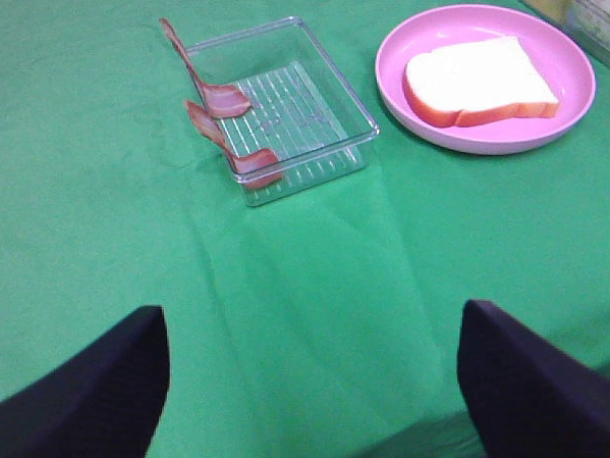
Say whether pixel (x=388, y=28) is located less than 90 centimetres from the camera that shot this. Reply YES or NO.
YES
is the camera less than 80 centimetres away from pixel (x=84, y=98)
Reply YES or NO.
YES
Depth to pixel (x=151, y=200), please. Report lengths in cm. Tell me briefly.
46.0 centimetres, roughly.
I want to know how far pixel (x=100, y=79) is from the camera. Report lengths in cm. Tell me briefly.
56.2 centimetres from the camera.
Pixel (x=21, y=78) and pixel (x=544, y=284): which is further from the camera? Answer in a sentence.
Pixel (x=21, y=78) is the more distant one.
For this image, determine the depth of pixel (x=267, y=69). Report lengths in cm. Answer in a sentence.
I'd estimate 55.4 centimetres.
